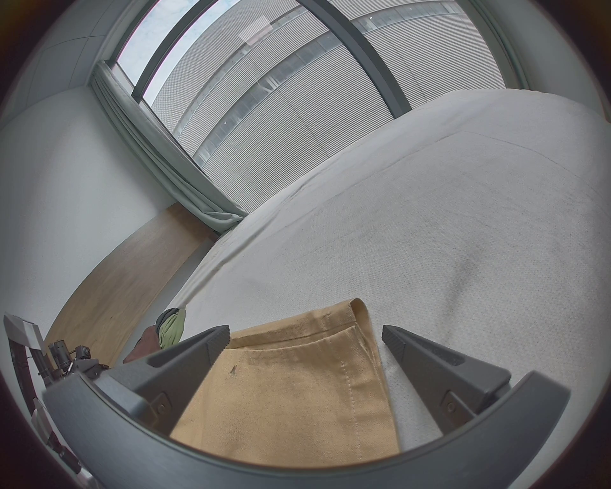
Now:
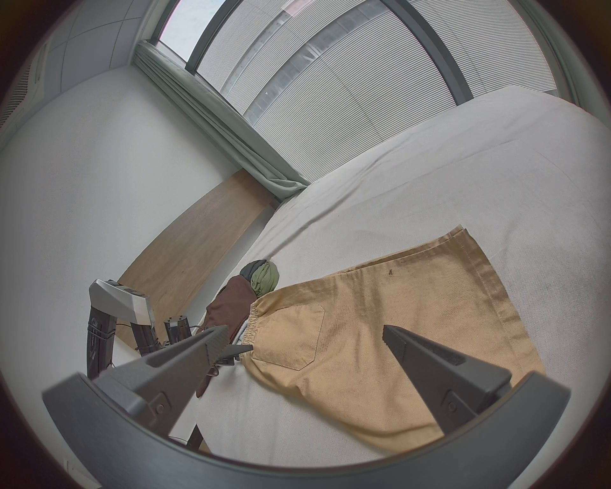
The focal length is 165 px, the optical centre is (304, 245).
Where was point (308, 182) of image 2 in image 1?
[245, 213]
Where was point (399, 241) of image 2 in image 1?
[276, 300]
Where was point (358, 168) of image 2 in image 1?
[286, 195]
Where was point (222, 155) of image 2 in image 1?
[159, 187]
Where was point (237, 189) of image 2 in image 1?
[171, 224]
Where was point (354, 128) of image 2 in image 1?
[288, 154]
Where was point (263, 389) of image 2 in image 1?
out of view
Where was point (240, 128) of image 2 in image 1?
[175, 158]
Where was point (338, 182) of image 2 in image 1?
[264, 213]
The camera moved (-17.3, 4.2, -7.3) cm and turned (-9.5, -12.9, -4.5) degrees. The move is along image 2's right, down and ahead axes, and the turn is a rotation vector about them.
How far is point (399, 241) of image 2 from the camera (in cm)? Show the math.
Match in image 1: (276, 300)
Lens distortion: too large to triangulate
Depth ≈ 28.8 cm
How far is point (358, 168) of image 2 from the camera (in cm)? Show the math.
Match in image 1: (286, 195)
Lens distortion: too large to triangulate
Depth ≈ 77.6 cm
